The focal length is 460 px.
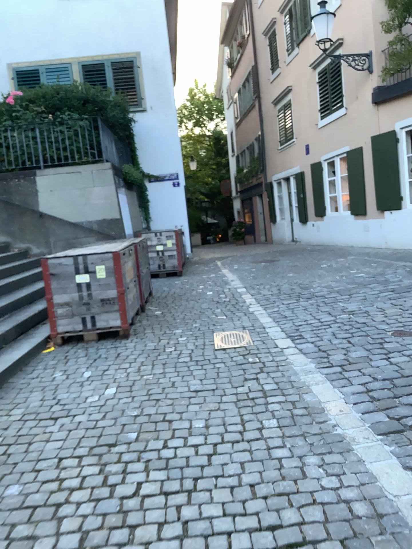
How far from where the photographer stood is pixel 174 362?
3.96 m

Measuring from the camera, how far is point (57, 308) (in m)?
4.83

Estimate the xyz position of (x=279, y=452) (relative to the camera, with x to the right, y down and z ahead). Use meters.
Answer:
(0.39, 0.96, 2.41)

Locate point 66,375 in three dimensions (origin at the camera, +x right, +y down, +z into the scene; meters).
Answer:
(-1.16, 0.90, 3.87)

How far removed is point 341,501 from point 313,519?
17 cm

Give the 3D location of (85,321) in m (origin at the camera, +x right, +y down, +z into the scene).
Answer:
(-1.25, 0.56, 4.83)

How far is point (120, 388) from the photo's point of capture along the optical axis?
3.48 m

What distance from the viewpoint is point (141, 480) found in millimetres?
2264

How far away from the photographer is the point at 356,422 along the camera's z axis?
2625 mm

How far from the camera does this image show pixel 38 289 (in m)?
4.92

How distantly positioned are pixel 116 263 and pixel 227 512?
3243 mm

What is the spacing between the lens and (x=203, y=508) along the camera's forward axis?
2.02m

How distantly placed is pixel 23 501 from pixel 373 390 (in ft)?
6.93

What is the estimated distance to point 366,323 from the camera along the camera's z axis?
4.38m

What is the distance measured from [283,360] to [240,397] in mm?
751

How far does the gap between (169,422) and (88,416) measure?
1.93 feet

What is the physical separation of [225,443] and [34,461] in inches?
41.7

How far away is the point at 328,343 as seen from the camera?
4023mm
